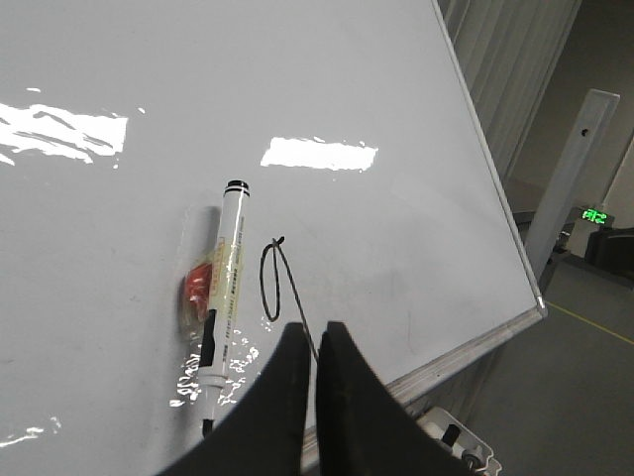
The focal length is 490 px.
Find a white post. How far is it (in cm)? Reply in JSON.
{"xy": [570, 178], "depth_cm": 67.5}
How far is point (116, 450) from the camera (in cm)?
21.6
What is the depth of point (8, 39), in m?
0.233
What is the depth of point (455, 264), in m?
0.535
